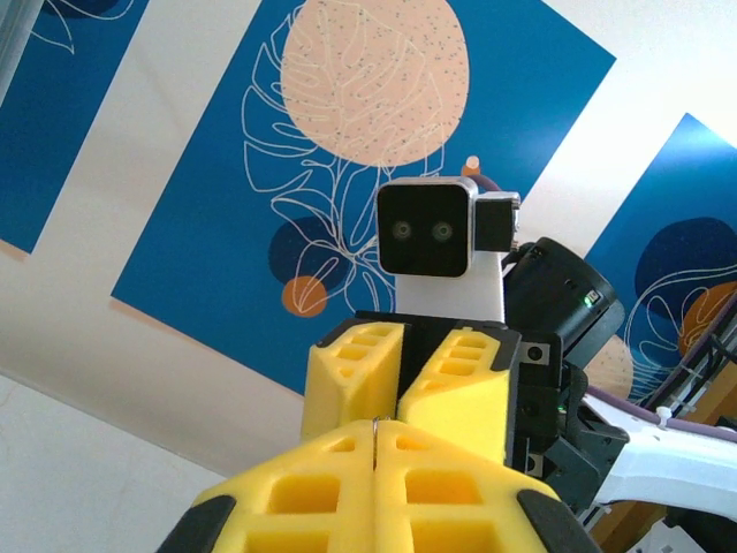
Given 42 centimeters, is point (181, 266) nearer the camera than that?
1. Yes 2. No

2.

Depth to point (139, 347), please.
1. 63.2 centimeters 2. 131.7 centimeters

1.

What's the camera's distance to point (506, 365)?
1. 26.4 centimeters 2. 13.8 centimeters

2.

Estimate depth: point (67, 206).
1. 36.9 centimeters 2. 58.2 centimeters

2.

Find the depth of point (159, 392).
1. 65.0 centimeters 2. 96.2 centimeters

1.

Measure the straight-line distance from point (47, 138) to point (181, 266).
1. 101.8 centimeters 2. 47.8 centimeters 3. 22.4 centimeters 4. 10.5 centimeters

3.

